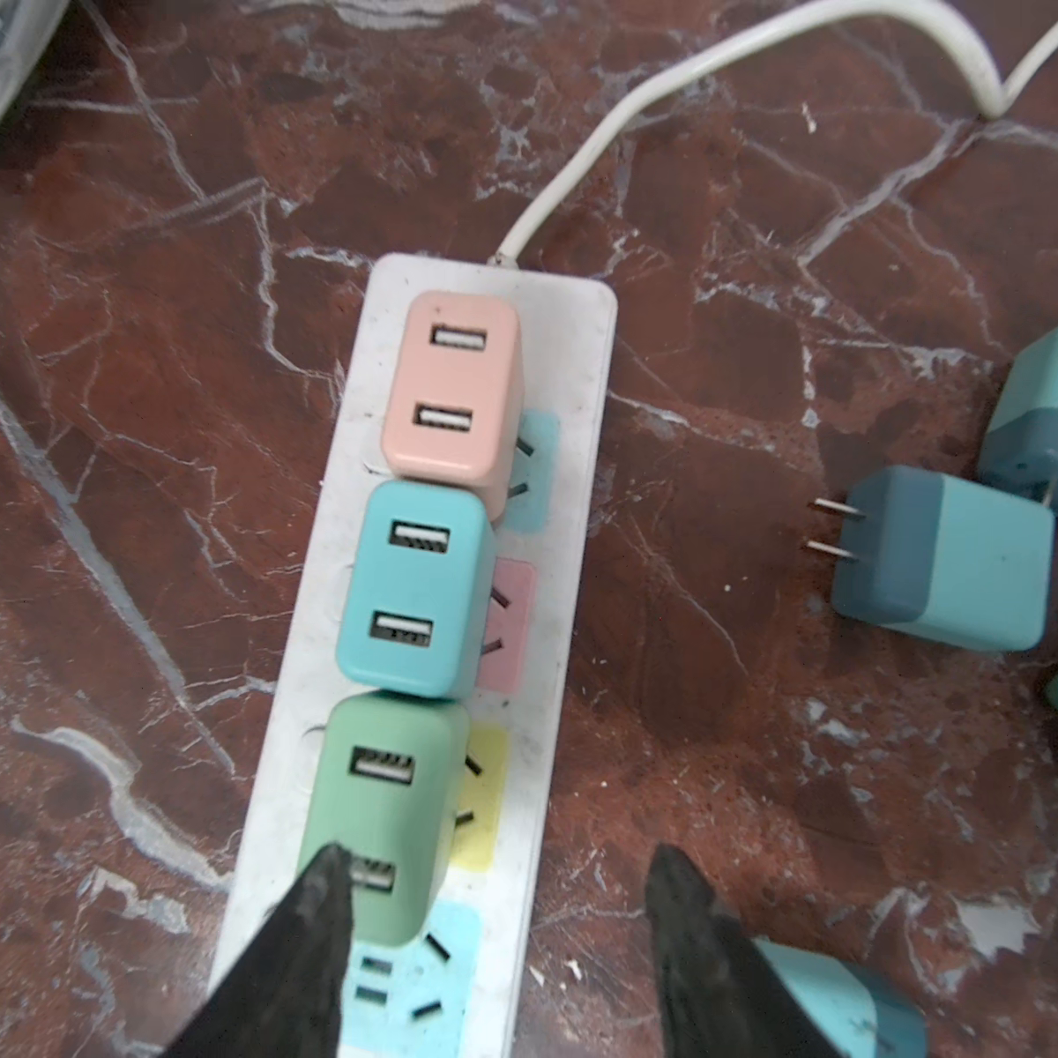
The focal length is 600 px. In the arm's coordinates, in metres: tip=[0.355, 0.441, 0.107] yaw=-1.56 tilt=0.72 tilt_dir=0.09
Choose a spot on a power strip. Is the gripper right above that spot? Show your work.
Power strip: at (446, 997)
Going straight down, the gripper lands at: (513, 805)
Gap right in the picture ≈ -0.016 m
Gap up in the picture ≈ -0.042 m
Picture right, in the arm's axes = (cos(yaw), sin(yaw)) = (cos(-1.56), sin(-1.56)) = (0.011, -1.000)
Picture up, in the arm's axes = (-sin(yaw), cos(yaw)) = (1.000, 0.011)
Move = gap right × picture right + gap up × picture up = -0.016 × (0.011, -1.000) + (-0.042) × (1.000, 0.011) = (-0.042, 0.016) m
New position = tip + move = (0.355, 0.441) + (-0.042, 0.016) = (0.313, 0.457) m
Length of the move = √((-0.042)² + 0.016²) = 0.045 m
Lined up (within 0.02 m)? 0.045 ≥ 0.02, so no
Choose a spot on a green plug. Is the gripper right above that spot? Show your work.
Green plug: at (387, 780)
Going straight down, the gripper lands at: (513, 805)
Gap right in the picture ≈ -0.023 m
Gap up in the picture ≈ 0.010 m
Picture right, in the arm's axes = (cos(yaw), sin(yaw)) = (cos(-1.56), sin(-1.56)) = (0.011, -1.000)
Picture up, in the arm's axes = (-sin(yaw), cos(yaw)) = (1.000, 0.011)
Move = gap right × picture right + gap up × picture up = -0.023 × (0.011, -1.000) + 0.010 × (1.000, 0.011) = (0.010, 0.023) m
New position = tip + move = (0.355, 0.441) + (0.010, 0.023) = (0.365, 0.464) m
Length of the move = √(0.010² + 0.023²) = 0.025 m
Lined up (within 0.02 m)? 0.025 ≥ 0.02, so no
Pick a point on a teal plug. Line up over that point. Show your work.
Teal plug: at (946, 548)
Going straight down, the gripper lands at: (513, 805)
Gap right in the picture ≈ 0.120 m
Gap up in the picture ≈ 0.064 m
Picture right, in the arm's axes = (cos(yaw), sin(yaw)) = (cos(-1.56), sin(-1.56)) = (0.011, -1.000)
Picture up, in the arm's axes = (-sin(yaw), cos(yaw)) = (1.000, 0.011)
Move = gap right × picture right + gap up × picture up = 0.120 × (0.011, -1.000) + 0.064 × (1.000, 0.011) = (0.065, -0.119) m
New position = tip + move = (0.355, 0.441) + (0.065, -0.119) = (0.420, 0.322) m
Length of the move = √(0.065² + (-0.119)²) = 0.136 m
Lined up before the move (within 0.02 m)? 0.136 ≥ 0.02, so no
